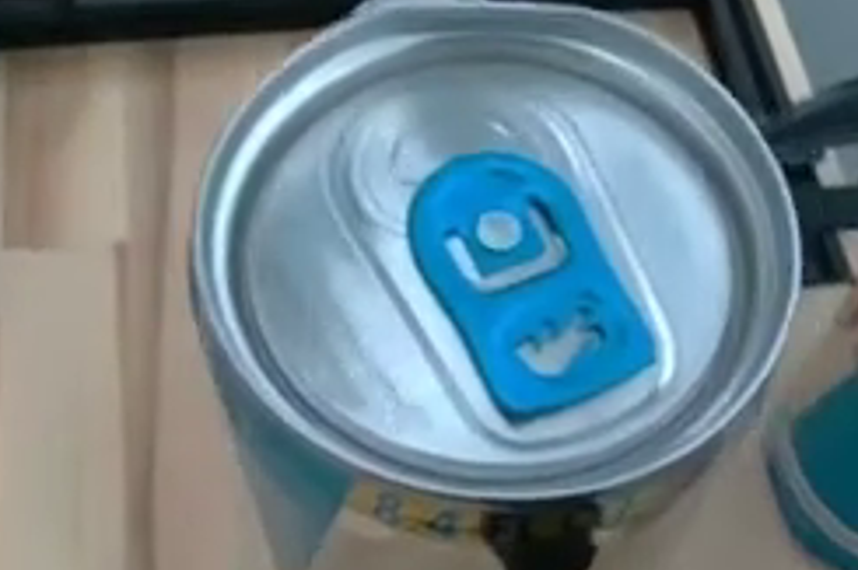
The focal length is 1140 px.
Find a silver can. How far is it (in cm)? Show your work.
Pixel: (499, 236)
Edges: (245, 107), (636, 518)
Apparent size = √((636 - 245)² + (518 - 107)²) = 567 px
True size ≈ 5.3 cm
Depth = focal length × true size / apparent size = 1140 × 5.3 / 567 = 10.7 cm
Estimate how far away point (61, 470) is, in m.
0.38
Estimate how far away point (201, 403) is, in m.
0.40
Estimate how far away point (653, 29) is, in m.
0.49
